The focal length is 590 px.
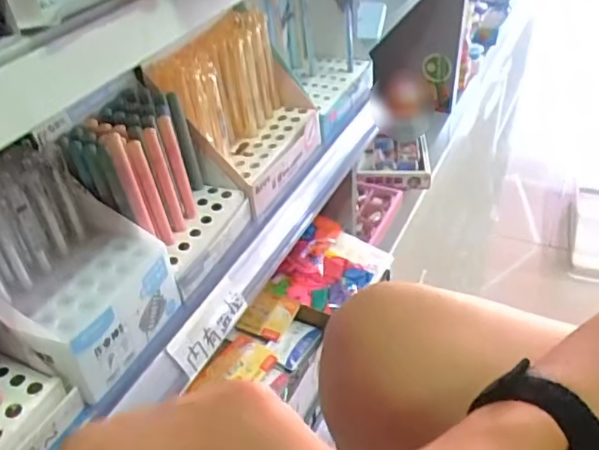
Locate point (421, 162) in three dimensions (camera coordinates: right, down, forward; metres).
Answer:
(0.268, -0.137, 1.305)

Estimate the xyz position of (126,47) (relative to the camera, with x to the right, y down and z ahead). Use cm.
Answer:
(-10.3, -10.6, 35.4)

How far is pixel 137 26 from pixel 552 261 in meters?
1.075

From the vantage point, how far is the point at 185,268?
1.587 feet

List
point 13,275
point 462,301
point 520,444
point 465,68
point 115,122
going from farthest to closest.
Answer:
1. point 465,68
2. point 115,122
3. point 13,275
4. point 462,301
5. point 520,444

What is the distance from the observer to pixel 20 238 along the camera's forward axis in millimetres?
413

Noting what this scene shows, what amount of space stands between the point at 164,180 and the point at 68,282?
109 millimetres

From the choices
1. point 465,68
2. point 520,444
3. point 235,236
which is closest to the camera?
point 520,444

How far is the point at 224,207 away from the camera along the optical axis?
52.7cm

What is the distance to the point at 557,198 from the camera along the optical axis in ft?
4.716

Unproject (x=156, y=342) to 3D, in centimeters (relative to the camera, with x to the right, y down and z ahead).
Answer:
(-10.9, 9.0, 45.4)

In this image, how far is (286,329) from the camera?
29.56 inches

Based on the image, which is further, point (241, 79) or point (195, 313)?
point (241, 79)

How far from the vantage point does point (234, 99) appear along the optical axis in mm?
602

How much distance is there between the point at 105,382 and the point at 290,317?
1.211ft

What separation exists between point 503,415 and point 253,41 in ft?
1.487

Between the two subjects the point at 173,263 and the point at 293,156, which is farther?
the point at 293,156

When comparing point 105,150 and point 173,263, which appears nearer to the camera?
point 105,150

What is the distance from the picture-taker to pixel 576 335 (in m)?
0.315

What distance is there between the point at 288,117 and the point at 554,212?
1013 mm

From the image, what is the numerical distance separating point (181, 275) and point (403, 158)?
934 millimetres

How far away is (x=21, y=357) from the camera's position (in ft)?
1.304

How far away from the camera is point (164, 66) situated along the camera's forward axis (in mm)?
531
